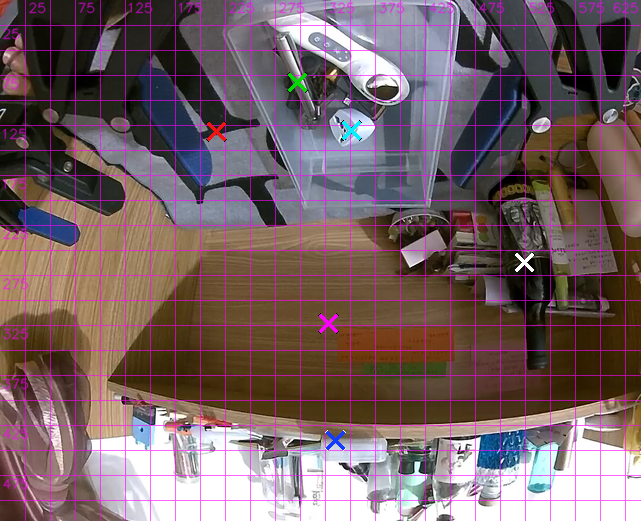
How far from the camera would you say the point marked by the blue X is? approximately 9.3 in
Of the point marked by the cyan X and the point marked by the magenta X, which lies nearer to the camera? the point marked by the cyan X
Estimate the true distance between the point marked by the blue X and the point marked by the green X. approximately 13.4 in
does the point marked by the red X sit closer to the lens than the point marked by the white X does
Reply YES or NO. NO
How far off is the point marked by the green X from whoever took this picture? approximately 9.2 in
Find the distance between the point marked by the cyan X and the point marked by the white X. approximately 10.2 in
